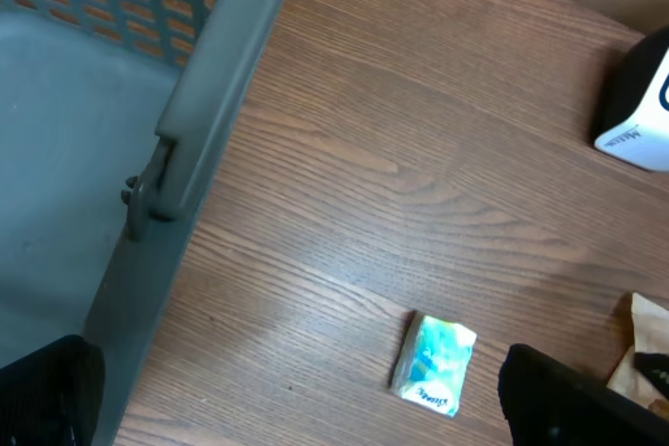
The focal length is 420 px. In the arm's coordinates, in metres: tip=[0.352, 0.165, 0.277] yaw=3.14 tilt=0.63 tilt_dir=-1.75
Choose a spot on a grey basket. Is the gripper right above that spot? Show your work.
Grey basket: pixel (42, 68)
Where the gripper would land: (254, 302)
Gap right in the image ~ -0.195 m
Gap up in the image ~ 0.207 m
Image right, in the arm's axes = (cos(yaw), sin(yaw)) = (cos(3.14), sin(3.14)) = (-1.000, 0.002)
Image up, in the arm's axes = (-sin(yaw), cos(yaw)) = (-0.002, -1.000)
Move = gap right * image right + gap up * image up = -0.195 * (-1.000, 0.002) + 0.207 * (-0.002, -1.000) = (0.195, -0.207) m
Target = tip + move = (0.352, 0.165) + (0.195, -0.207) = (0.547, -0.042) m
Length of the move = sqrt(0.195**2 + (-0.207)**2) = 0.284 m
Lined up (within 0.02 m)? 0.284 >= 0.02, so no
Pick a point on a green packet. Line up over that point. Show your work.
Green packet: pixel (430, 373)
Where the gripper would land: (254, 302)
Gap right in the image ~ 0.145 m
Gap up in the image ~ -0.057 m
Image right, in the arm's axes = (cos(yaw), sin(yaw)) = (cos(3.14), sin(3.14)) = (-1.000, 0.002)
Image up, in the arm's axes = (-sin(yaw), cos(yaw)) = (-0.002, -1.000)
Move = gap right * image right + gap up * image up = 0.145 * (-1.000, 0.002) + (-0.057) * (-0.002, -1.000) = (-0.145, 0.057) m
Target = tip + move = (0.352, 0.165) + (-0.145, 0.057) = (0.207, 0.222) m
Length of the move = sqrt((-0.145)**2 + 0.057**2) = 0.156 m
Lined up already (within 0.02 m)? 0.156 >= 0.02, so no
